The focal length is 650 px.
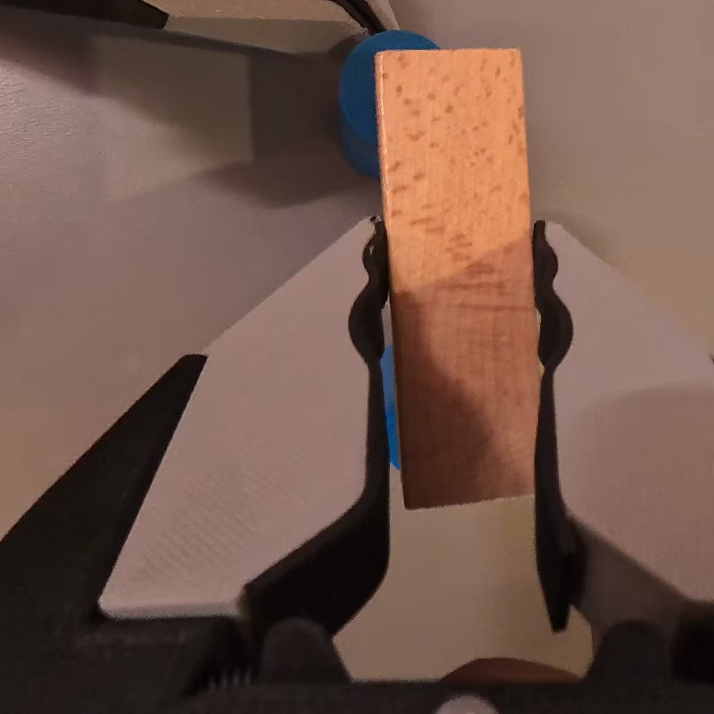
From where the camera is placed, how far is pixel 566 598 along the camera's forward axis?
76mm

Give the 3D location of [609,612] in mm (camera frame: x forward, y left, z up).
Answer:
(70, -28, -28)

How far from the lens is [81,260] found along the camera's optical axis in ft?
0.72

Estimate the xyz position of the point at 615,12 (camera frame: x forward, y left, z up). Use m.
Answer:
(0.207, -0.091, 0.122)

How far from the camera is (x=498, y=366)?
0.422ft

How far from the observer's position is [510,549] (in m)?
0.24

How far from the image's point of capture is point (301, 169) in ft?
0.70

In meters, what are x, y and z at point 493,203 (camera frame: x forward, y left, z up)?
(0.125, -0.028, 0.031)

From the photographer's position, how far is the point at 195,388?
0.09 meters

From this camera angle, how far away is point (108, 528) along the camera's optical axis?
7.7cm

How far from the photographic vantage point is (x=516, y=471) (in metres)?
0.13

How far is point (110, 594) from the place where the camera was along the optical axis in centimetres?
7.1
